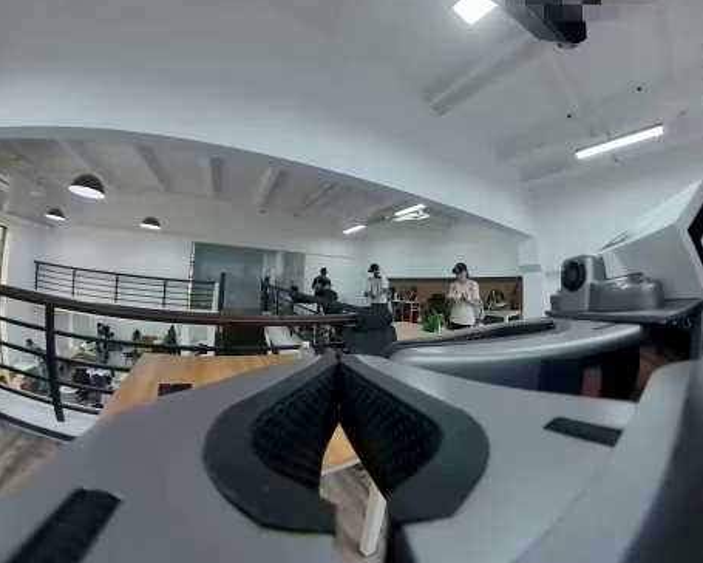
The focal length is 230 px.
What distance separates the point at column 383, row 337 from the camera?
1830 millimeters
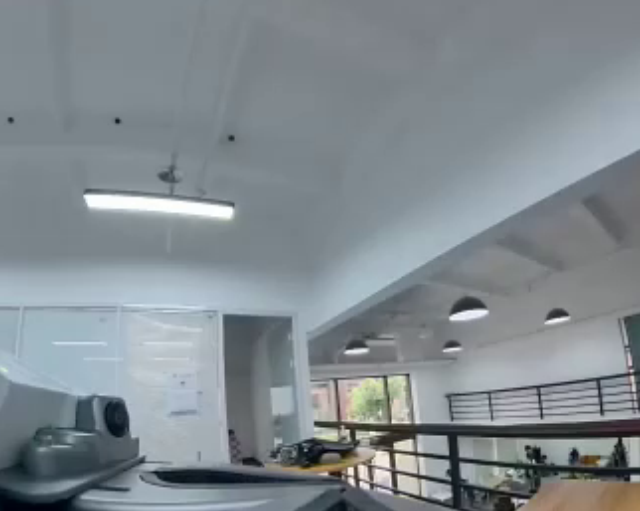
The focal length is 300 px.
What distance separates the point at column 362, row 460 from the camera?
1921 millimeters
